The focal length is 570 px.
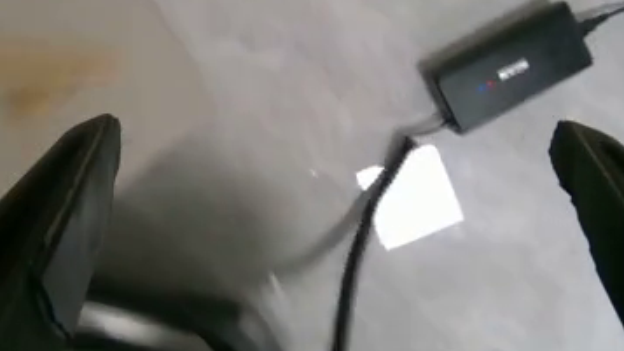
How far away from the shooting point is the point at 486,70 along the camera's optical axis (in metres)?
0.757

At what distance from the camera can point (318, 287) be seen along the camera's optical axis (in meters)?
0.857

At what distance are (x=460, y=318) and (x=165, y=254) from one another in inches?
17.59

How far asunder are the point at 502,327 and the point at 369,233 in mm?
257

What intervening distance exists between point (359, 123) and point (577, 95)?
311mm

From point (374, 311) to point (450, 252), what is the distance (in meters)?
0.142

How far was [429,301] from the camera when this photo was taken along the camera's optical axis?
2.840 feet

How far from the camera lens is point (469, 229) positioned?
2.772 ft

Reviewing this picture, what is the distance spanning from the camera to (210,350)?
0.610 m

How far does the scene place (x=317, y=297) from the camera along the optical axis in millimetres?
861

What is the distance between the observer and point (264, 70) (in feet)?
2.550

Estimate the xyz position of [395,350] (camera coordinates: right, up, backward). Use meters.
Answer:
(0.126, -0.262, -0.881)

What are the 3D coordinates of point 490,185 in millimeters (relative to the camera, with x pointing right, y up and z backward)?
(255, -14, -832)

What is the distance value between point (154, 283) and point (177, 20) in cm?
37.5

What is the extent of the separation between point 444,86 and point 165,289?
48.5 cm

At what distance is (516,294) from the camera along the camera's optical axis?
87.3 centimetres

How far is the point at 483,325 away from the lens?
2.891ft

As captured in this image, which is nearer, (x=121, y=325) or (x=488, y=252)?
(x=121, y=325)

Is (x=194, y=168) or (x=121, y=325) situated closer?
(x=121, y=325)

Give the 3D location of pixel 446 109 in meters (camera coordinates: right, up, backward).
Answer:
(0.187, 0.093, -0.802)
